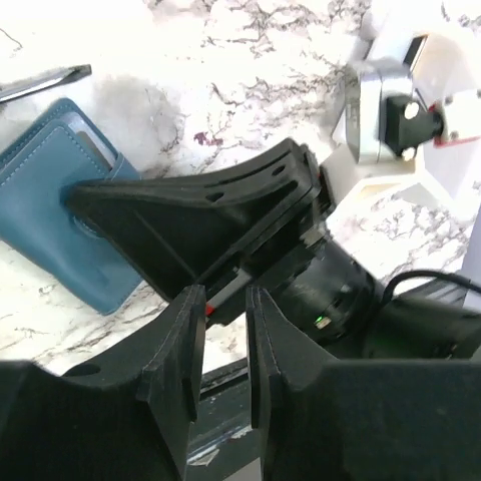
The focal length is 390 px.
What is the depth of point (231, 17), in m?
0.261
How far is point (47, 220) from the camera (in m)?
0.209
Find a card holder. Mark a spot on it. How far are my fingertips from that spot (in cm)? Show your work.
Where the fingertips would meet: pixel (226, 295), depth ~ 14.9 cm
Card holder: pixel (14, 197), depth ~ 19.6 cm
Ahead = object depth - fingertip depth = 19.6 - 14.9 = 4.7 cm
Right of the fingertips ~ -10.8 cm
Down from the fingertips ~ -4.3 cm
Total distance = sqrt(ahead**2 + right**2 + down**2) = sqrt(4.7**2 + (-10.8)**2 + (-4.3)**2) = 12.5 cm
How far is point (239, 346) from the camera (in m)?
0.380
